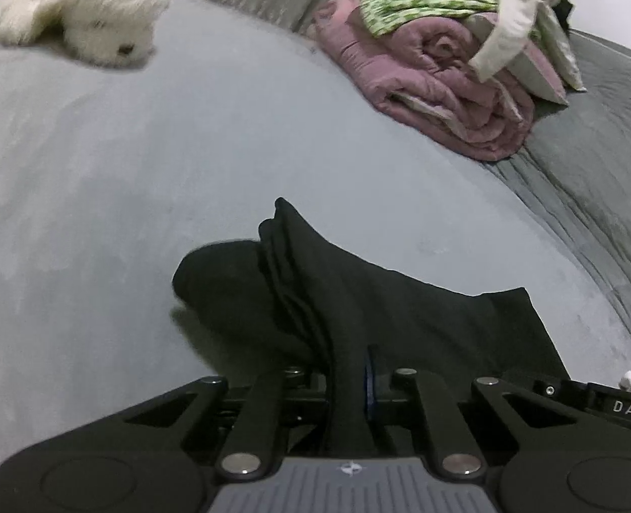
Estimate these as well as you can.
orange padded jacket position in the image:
not visible
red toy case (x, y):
not found
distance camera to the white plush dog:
0.294 meters
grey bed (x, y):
(x=94, y=177)
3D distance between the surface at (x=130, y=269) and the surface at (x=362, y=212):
0.245 meters
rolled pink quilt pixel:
(x=438, y=81)
